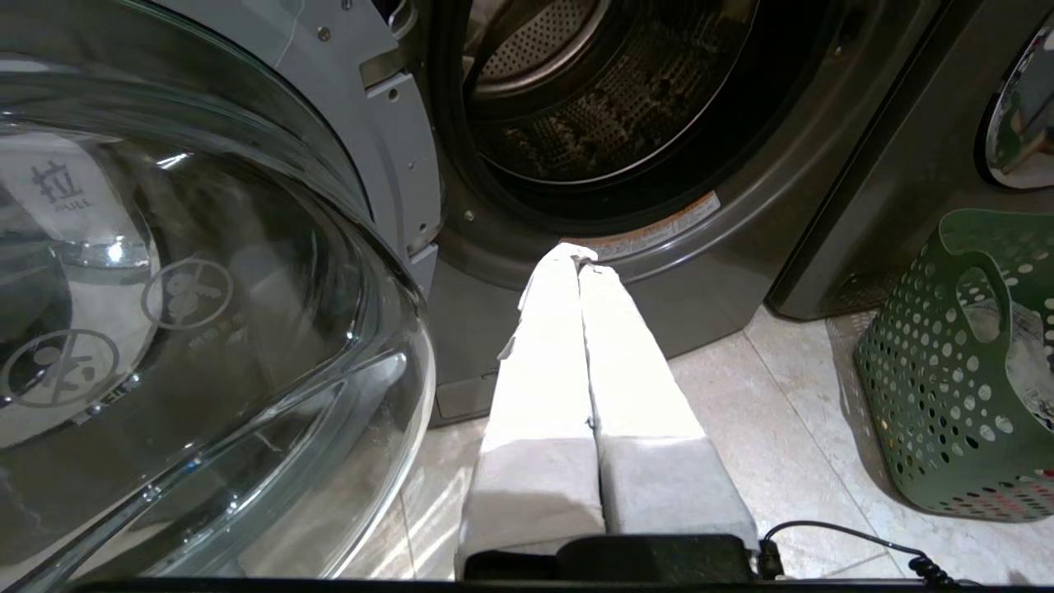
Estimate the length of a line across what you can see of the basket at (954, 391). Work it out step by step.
True span ~ 45.0 cm
Endpoints: (954, 212), (954, 514)
Span in the image = 514 - 212 = 302 px
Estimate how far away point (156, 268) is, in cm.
47.5
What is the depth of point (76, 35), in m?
0.230
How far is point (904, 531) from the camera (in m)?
0.810
